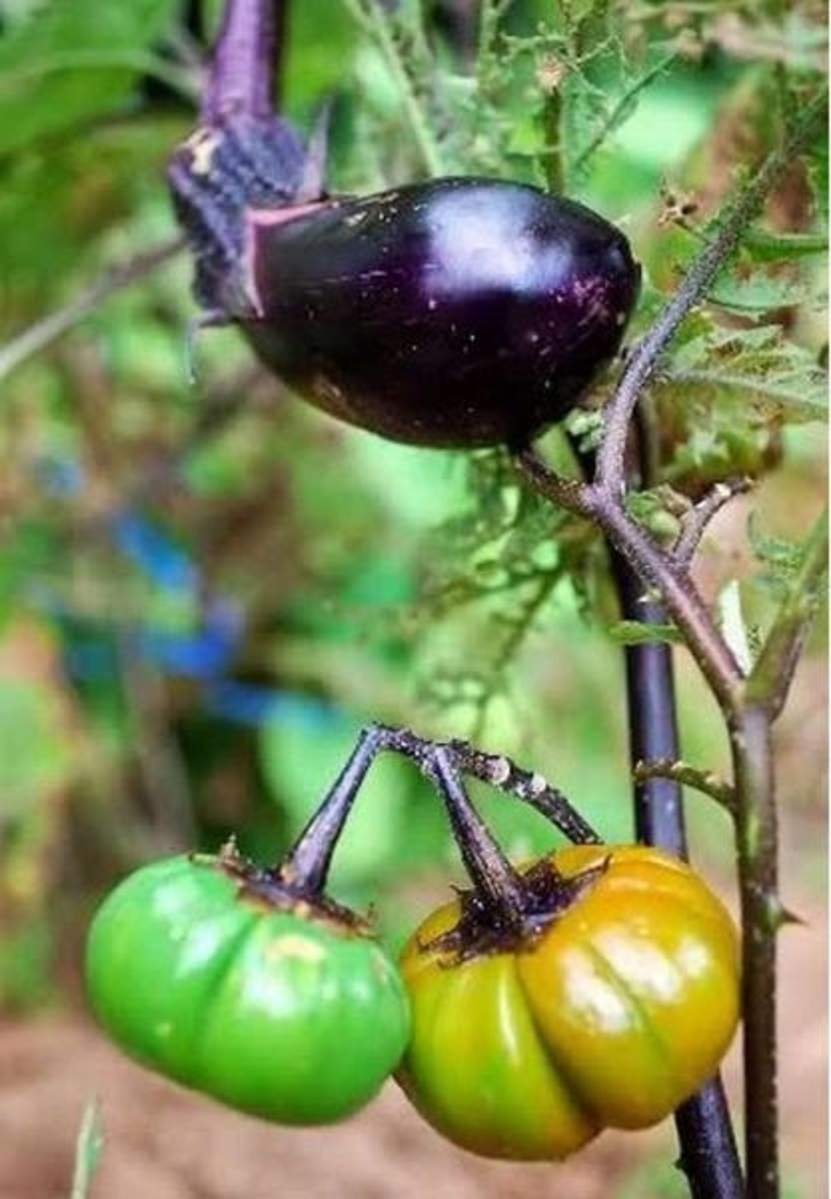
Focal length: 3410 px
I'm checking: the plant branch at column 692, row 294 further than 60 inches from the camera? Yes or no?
no
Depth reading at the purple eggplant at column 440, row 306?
26.6 inches
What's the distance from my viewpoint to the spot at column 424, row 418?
27.6 inches
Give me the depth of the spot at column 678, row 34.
28.6 inches
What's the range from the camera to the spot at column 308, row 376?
29.0 inches
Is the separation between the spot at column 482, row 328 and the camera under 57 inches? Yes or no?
yes
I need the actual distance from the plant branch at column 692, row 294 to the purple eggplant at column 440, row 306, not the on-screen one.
2.1 inches
